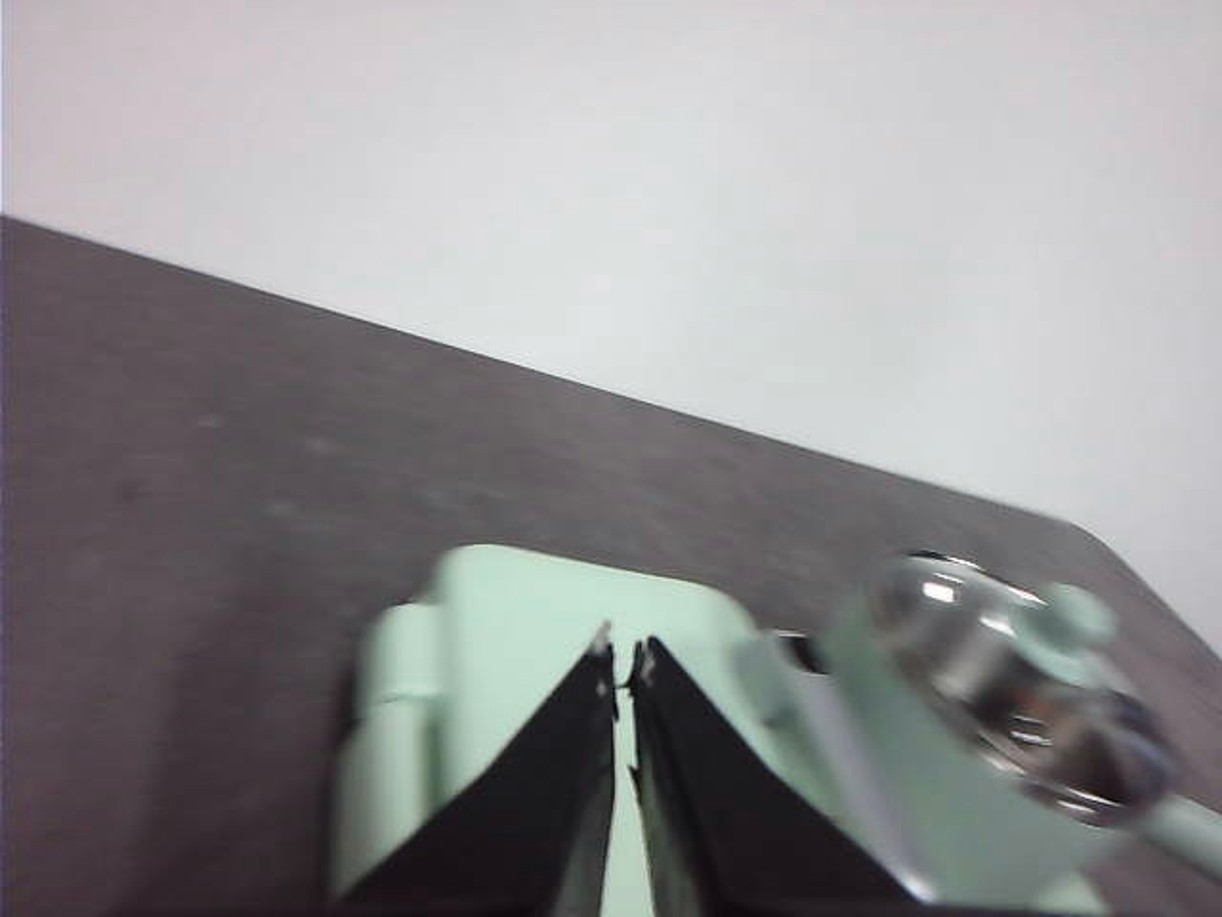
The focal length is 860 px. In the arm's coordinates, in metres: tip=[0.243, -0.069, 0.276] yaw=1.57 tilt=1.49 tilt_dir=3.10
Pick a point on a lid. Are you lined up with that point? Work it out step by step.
Lid: at (999, 658)
Going straight down, the gripper lands: below the picture
Offset right in the picture ≈ 0.222 m
Offset up in the picture ≈ 0.219 m
Picture right, in the arm's axes = (cos(yaw), sin(yaw)) = (cos(1.57), sin(1.57)) = (0.001, 1.000)
Picture up, in the arm's axes = (-sin(yaw), cos(yaw)) = (-1.000, 0.001)
Move = offset right · picture right + offset up · picture up = 0.222 · (0.001, 1.000) + 0.219 · (-1.000, 0.001) = (-0.219, 0.222) m
Target = tip + move = (0.243, -0.069) + (-0.219, 0.222) = (0.024, 0.153) m
Distance to move = √((-0.219)² + 0.222²) = 0.312 m
Lined up (within 0.02 m)? 0.312 ≥ 0.02, so no
